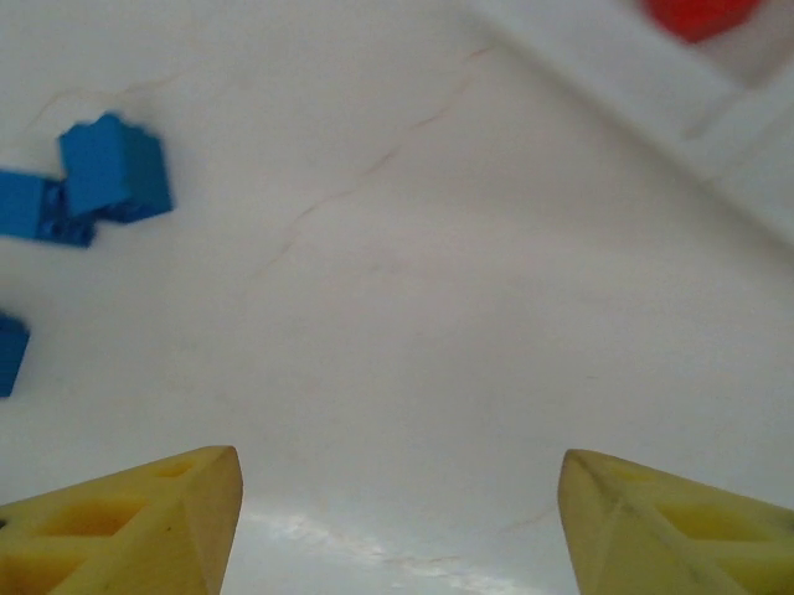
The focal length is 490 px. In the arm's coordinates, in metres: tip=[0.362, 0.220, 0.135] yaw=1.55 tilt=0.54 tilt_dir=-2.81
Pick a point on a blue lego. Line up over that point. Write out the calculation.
Blue lego: at (114, 161)
Where the gripper would land: (455, 386)
Error right in the picture ≈ -0.147 m
Error up in the picture ≈ 0.098 m
Picture right, in the arm's axes = (cos(yaw), sin(yaw)) = (cos(1.55), sin(1.55)) = (0.021, 1.000)
Picture up, in the arm's axes = (-sin(yaw), cos(yaw)) = (-1.000, 0.021)
Move = error right × picture right + error up × picture up = -0.147 × (0.021, 1.000) + 0.098 × (-1.000, 0.021) = (-0.101, -0.145) m
Goal = tip + move = (0.362, 0.220) + (-0.101, -0.145) = (0.261, 0.075) m
Distance to move = √((-0.101)² + (-0.145)²) = 0.177 m
Lined up to begin with (within 0.02 m)? 0.177 ≥ 0.02, so no
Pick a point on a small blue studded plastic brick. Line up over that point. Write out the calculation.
Small blue studded plastic brick: at (34, 213)
Where the gripper would land: (455, 386)
Error right in the picture ≈ -0.192 m
Error up in the picture ≈ 0.076 m
Picture right, in the arm's axes = (cos(yaw), sin(yaw)) = (cos(1.55), sin(1.55)) = (0.021, 1.000)
Picture up, in the arm's axes = (-sin(yaw), cos(yaw)) = (-1.000, 0.021)
Move = error right × picture right + error up × picture up = -0.192 × (0.021, 1.000) + 0.076 × (-1.000, 0.021) = (-0.080, -0.190) m
Goal = tip + move = (0.362, 0.220) + (-0.080, -0.190) = (0.282, 0.030) m
Distance to move = √((-0.080)² + (-0.190)²) = 0.206 m
Lined up to begin with (within 0.02 m)? 0.206 ≥ 0.02, so no
